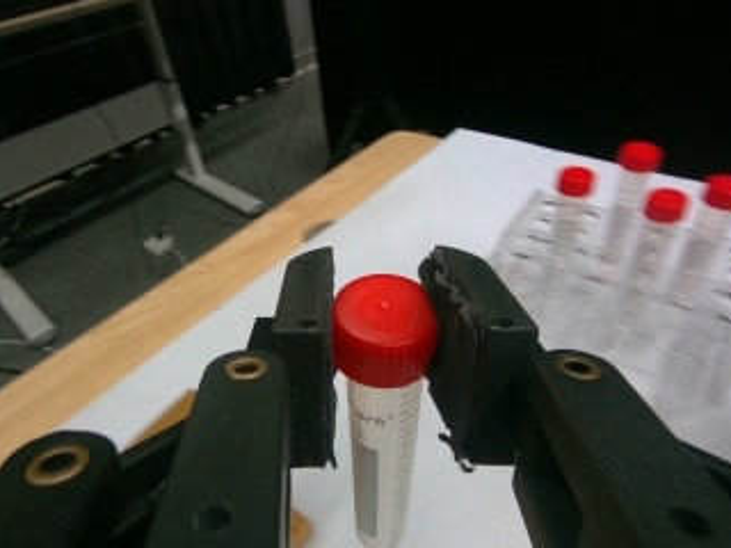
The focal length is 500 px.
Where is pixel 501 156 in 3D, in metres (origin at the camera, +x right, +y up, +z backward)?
(0.156, 0.136, -0.584)

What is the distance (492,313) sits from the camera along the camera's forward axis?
7.6cm

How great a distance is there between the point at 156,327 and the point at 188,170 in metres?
1.510

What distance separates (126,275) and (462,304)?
1555 millimetres

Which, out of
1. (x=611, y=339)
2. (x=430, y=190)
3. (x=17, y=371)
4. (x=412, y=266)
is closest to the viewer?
(x=611, y=339)

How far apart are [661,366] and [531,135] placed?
0.951 m

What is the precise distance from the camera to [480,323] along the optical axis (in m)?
0.075

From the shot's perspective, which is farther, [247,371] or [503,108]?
[503,108]

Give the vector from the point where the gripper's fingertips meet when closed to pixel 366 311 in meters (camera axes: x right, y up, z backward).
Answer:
(-0.003, 0.001, 0.025)

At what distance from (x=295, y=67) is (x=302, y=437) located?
2.775 meters

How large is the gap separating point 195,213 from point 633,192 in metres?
1.564

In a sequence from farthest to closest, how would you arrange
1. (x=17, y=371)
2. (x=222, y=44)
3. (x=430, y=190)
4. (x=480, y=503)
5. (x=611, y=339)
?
(x=222, y=44) > (x=17, y=371) > (x=430, y=190) > (x=611, y=339) > (x=480, y=503)

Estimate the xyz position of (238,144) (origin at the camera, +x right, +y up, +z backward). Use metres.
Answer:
(-0.541, 0.548, -2.078)

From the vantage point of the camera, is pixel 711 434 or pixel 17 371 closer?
pixel 711 434

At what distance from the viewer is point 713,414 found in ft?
1.040

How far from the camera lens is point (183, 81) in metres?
2.111

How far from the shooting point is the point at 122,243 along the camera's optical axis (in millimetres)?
1588

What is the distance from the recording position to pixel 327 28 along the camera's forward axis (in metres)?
1.375

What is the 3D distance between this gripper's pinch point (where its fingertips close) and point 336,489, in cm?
21.6

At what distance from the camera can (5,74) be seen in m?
1.486

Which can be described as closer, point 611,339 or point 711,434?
point 711,434

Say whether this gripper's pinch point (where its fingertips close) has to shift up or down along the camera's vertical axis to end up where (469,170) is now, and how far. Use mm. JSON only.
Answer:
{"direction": "up", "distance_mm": 124}

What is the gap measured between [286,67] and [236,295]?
2.364m

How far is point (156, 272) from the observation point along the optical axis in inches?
57.12

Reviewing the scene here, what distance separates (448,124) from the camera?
4.599 feet

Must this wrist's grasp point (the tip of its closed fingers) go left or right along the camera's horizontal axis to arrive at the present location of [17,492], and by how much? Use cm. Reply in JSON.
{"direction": "left", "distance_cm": 3.9}

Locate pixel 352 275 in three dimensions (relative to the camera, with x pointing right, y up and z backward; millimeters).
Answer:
(-12, -1, -440)
